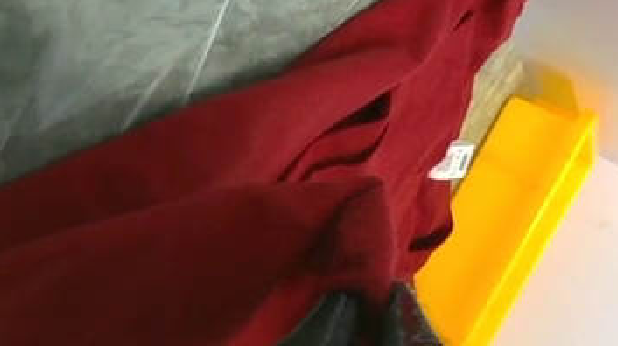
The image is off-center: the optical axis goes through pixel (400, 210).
Give me the position of the small white tag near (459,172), taking the gripper's closed fingertip point as the reference, in centimeters along the camera axes (x right, y down, z forward).
Answer: 4.0, -4.0, 24.5
